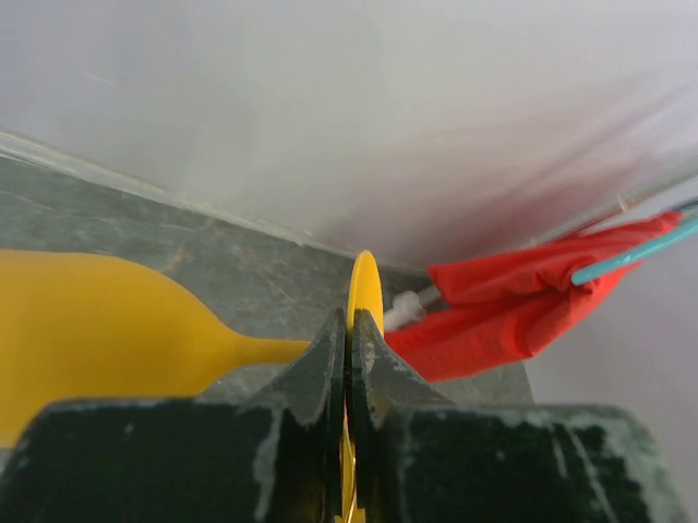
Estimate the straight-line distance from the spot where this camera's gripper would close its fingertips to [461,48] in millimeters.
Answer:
341

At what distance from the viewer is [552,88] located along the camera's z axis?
44.5 centimetres

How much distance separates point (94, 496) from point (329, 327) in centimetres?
9.2

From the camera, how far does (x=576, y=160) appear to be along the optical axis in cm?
55.9

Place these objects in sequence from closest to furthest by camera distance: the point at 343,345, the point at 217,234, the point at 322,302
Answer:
the point at 343,345, the point at 217,234, the point at 322,302

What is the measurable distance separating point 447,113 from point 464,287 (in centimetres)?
21.8

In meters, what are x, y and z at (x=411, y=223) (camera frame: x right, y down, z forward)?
(0.085, -0.056, 0.651)

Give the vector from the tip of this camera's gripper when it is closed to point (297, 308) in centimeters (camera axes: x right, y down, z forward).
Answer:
(-8.0, 4.8, 44.9)

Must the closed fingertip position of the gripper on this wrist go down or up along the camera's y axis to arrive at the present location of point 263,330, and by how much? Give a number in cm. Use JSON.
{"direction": "down", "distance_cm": 7.1}

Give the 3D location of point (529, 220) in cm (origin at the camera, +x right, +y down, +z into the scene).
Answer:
(27.9, -6.4, 68.1)

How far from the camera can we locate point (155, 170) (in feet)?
1.624

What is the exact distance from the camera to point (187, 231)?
21.09 inches

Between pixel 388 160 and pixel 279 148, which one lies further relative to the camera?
pixel 388 160

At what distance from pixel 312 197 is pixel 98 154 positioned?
25.1 centimetres

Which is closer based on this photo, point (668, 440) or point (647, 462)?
point (647, 462)

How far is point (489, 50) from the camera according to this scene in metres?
0.396

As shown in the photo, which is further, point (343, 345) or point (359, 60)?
point (359, 60)

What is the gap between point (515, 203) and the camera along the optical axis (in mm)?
633

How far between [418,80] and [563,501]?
43.8 cm

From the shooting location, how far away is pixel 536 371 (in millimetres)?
953

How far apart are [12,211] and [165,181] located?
15.3cm

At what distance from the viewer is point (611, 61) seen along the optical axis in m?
0.422

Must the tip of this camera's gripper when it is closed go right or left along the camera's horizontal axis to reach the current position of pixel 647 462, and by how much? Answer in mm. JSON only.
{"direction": "right", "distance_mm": 24}

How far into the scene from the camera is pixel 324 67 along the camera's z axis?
0.396 m

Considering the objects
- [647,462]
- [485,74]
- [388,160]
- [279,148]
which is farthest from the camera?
[388,160]

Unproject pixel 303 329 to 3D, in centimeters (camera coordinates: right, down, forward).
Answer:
(-7.2, 9.6, 59.1)

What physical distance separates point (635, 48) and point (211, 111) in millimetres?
424
